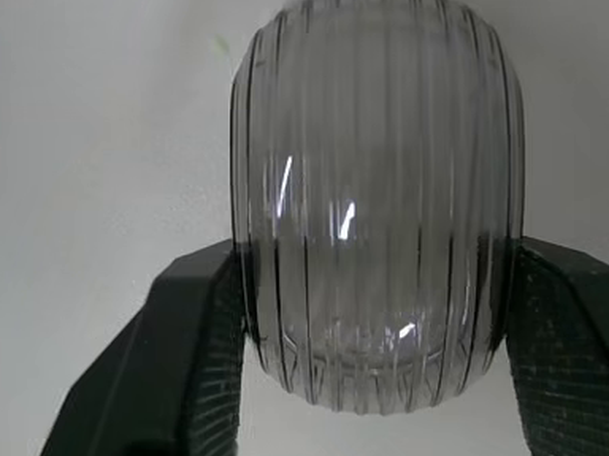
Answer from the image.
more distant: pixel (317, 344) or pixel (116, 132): pixel (116, 132)
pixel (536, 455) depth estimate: 85 mm
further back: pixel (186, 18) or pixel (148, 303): pixel (186, 18)
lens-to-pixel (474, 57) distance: 88 mm
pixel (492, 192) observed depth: 87 mm
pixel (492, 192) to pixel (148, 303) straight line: 49 mm
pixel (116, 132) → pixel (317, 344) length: 55 mm
